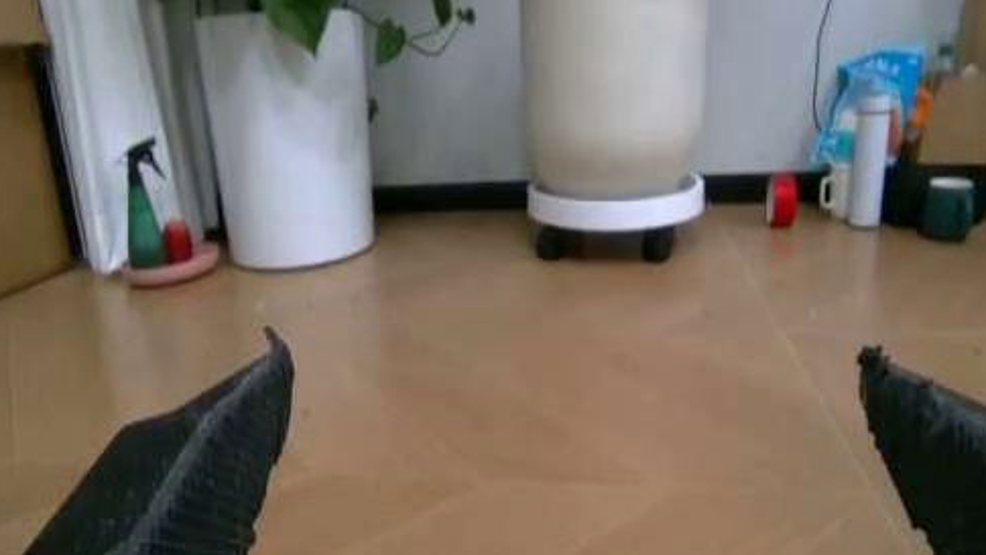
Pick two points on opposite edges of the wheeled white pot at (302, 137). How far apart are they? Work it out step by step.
Physical size ≈ 33.7 cm
Edge pixels: (214, 143), (367, 134)
Size in pixels = sqrt((367 - 214)^2 + (143 - 134)^2) = 153 px
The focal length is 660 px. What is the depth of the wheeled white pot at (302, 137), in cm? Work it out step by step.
Distance from the camera = focal length * physical size / size in pixels = 660 * 33.7 / 153 = 145.4 cm
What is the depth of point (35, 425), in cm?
92.6
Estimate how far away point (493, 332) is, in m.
1.12
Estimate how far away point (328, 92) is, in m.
1.46
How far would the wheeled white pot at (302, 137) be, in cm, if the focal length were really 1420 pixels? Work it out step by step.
Distance from the camera = focal length * physical size / size in pixels = 1420 * 33.7 / 153 = 312.8 cm
